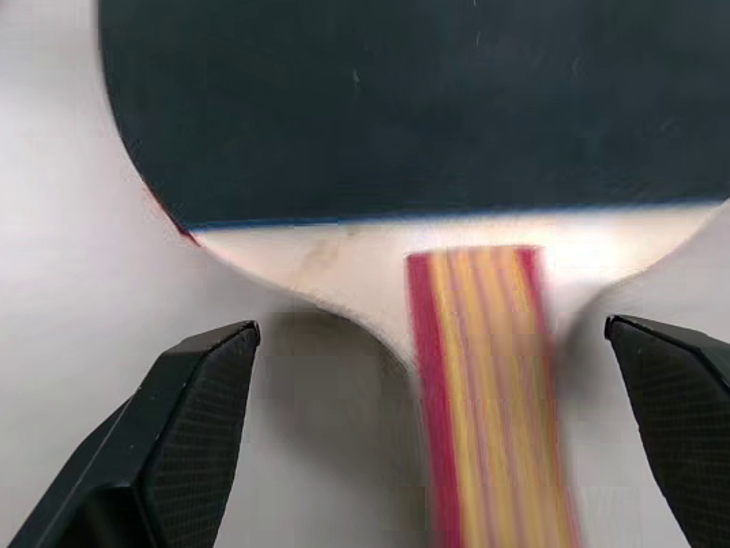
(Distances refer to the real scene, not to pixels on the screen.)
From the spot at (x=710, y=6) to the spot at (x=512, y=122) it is 2.2 in.
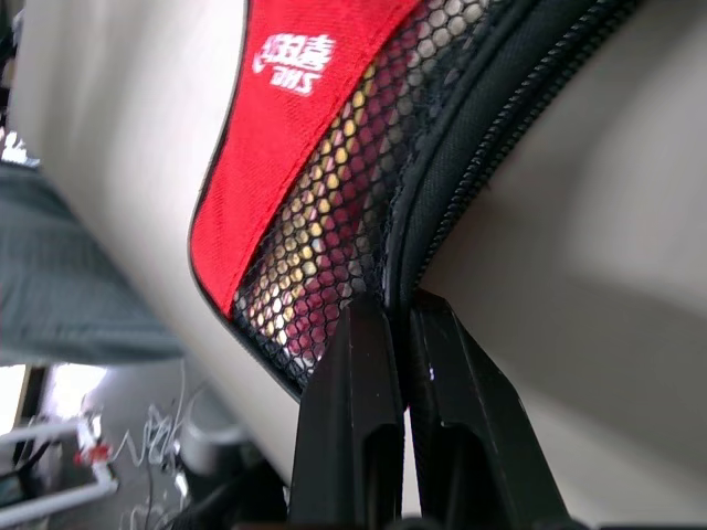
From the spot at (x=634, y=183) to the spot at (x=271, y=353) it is 3.8 in.
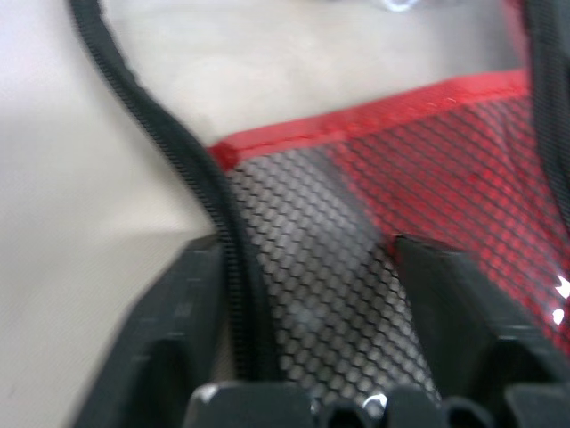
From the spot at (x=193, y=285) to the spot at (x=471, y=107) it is 4.4 in.
